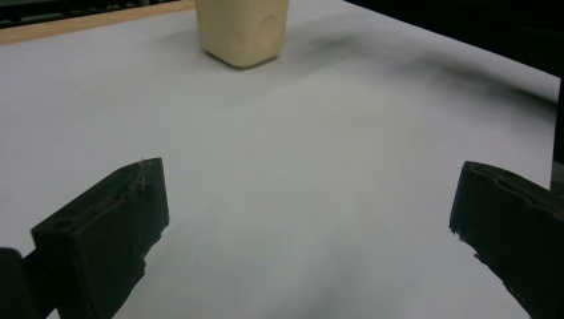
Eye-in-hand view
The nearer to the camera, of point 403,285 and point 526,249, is point 526,249.
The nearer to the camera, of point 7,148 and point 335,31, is point 7,148.
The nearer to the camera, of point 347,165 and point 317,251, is point 317,251.
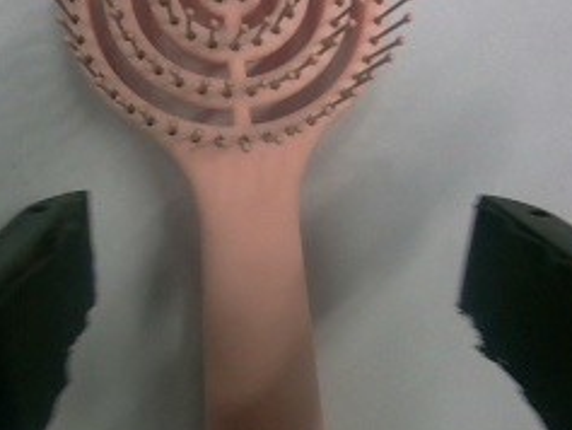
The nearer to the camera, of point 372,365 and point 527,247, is point 527,247.
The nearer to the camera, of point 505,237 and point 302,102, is point 505,237.
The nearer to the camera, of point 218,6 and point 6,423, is point 6,423.
